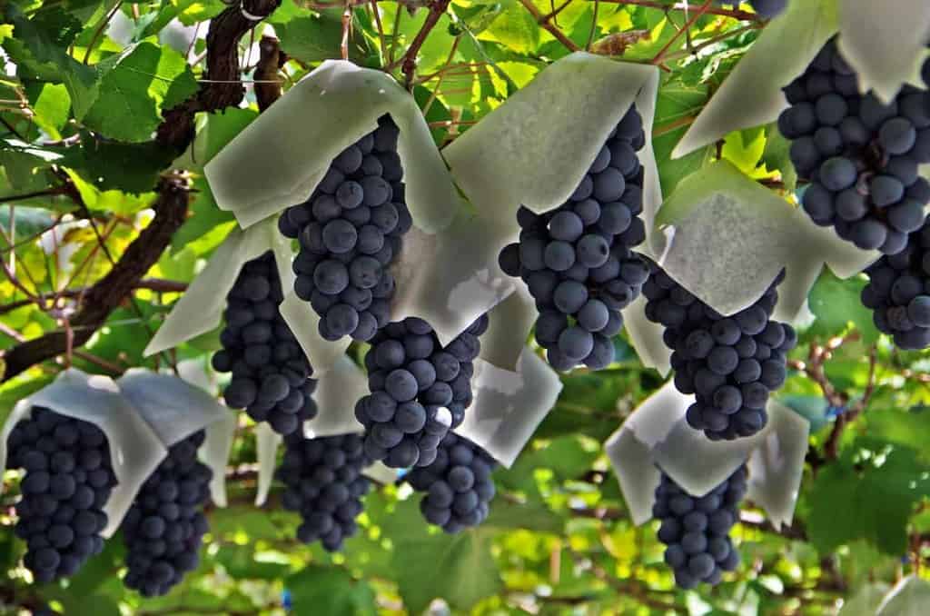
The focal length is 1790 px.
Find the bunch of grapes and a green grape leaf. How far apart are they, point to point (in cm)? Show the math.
Bunch of grapes: pixel (586, 254), depth ≈ 122.9 cm
Green grape leaf: pixel (139, 91), depth ≈ 143.1 cm
Difference across the image ≈ 36.9 cm
Depth difference = 143.1 − 122.9 = 20.2 cm
Straight-line distance = √(difference across the image² + depth difference²) = √(36.9² + 20.2²) = 42.1 cm
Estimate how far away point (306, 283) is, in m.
1.301
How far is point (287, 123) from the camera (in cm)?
126.5
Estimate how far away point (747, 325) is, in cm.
132.4
